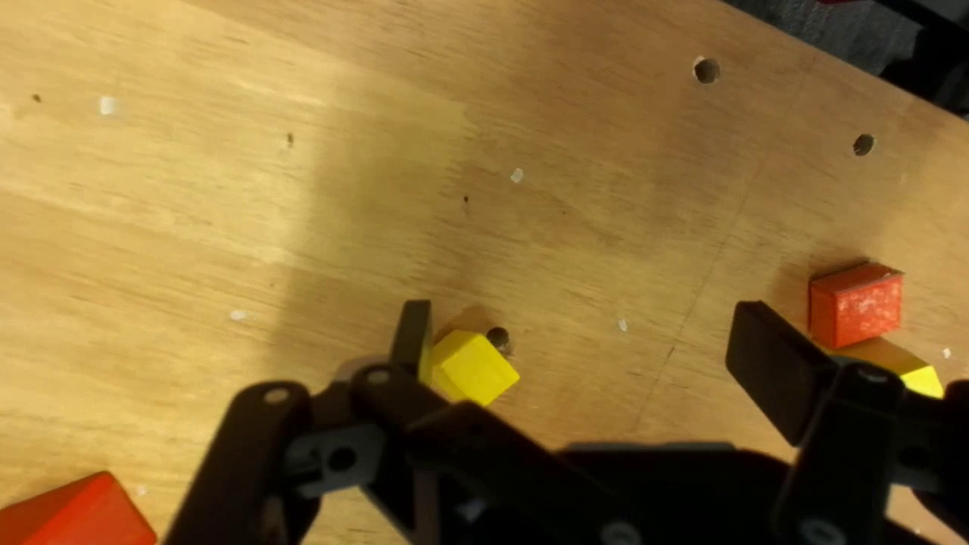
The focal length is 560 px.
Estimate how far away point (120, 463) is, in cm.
22.4
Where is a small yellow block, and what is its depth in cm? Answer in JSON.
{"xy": [469, 369], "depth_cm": 21.4}
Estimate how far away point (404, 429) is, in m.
0.10
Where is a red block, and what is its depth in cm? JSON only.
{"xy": [856, 296], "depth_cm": 23.7}
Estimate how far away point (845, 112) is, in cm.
22.8
